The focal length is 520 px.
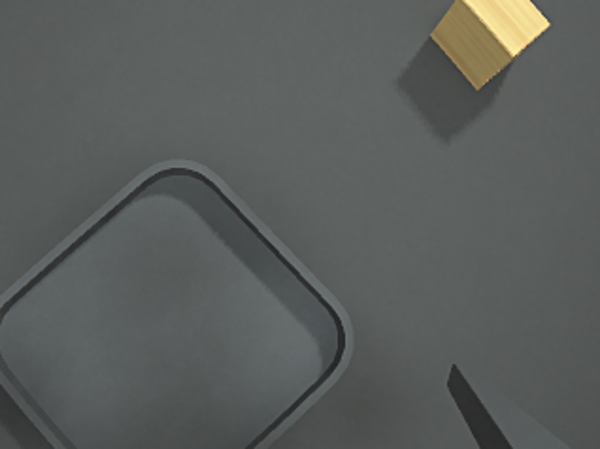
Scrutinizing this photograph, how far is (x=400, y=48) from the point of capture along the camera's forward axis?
0.898ft

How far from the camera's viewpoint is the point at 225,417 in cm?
21.7

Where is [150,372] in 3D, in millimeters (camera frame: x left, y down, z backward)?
(63, 65, -214)

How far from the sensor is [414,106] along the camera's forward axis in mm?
267

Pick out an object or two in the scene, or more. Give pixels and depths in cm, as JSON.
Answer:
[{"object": "tray", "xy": [166, 342], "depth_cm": 21.8}]

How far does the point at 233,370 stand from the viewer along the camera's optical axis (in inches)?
8.71

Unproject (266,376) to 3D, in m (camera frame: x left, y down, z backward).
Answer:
(0.013, 0.067, -0.224)

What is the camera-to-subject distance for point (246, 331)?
0.226 metres

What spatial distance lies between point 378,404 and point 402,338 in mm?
33

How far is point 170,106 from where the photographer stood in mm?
242

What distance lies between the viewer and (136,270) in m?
0.221

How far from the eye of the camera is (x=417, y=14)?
28.1 cm
